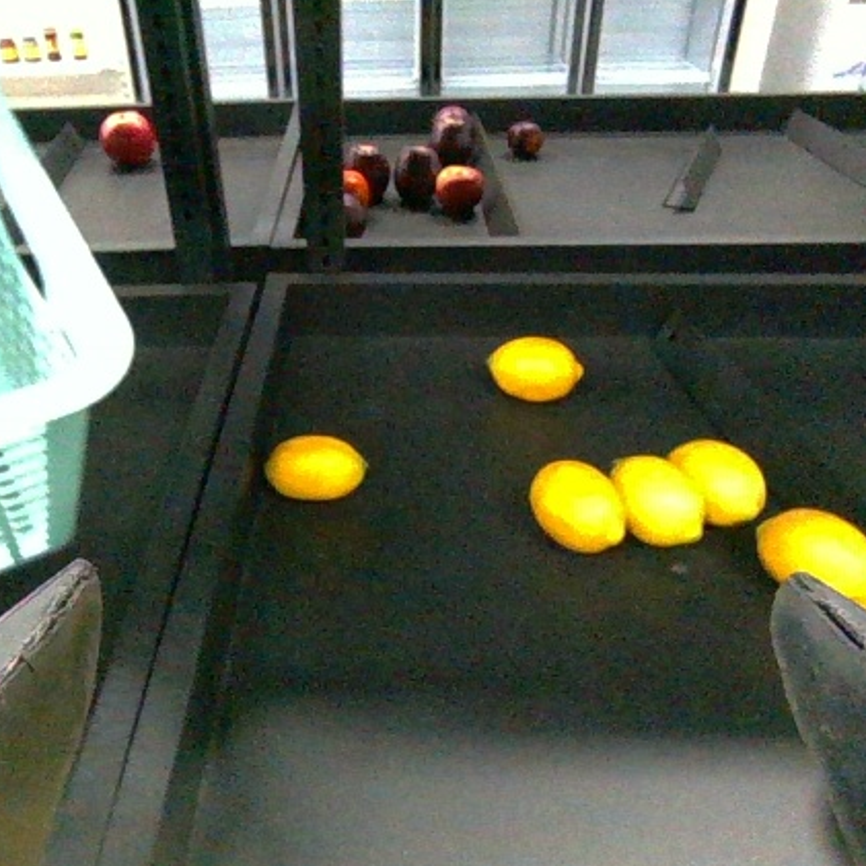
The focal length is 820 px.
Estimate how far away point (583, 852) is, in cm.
46.6
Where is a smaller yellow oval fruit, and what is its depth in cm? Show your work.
Pixel: (311, 465)
Edge pixels: (264, 467), (365, 467)
Size in the image = 365 − 264 = 101 px
True size ≈ 8.9 cm
Depth = focal length × true size / size in the image = 820 × 8.9 / 101 = 72.3 cm
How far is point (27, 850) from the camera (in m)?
0.08
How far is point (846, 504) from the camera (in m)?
0.66
